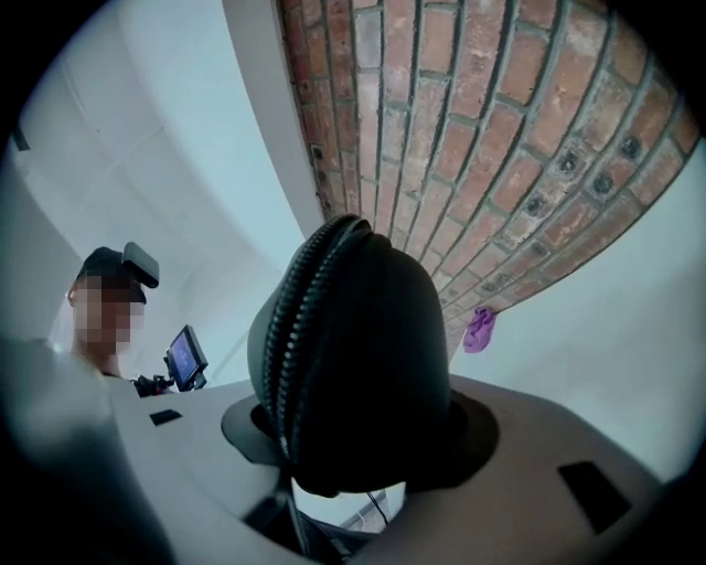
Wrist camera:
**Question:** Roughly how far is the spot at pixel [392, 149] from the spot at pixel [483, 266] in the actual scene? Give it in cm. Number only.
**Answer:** 34.1

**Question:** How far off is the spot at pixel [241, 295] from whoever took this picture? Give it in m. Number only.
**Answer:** 1.778

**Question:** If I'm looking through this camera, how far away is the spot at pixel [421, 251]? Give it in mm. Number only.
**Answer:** 464

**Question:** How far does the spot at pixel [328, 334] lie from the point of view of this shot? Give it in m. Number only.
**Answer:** 0.069

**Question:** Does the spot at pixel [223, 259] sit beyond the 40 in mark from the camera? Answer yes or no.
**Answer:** Yes.

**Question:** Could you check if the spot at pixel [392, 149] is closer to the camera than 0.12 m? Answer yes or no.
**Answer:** No.

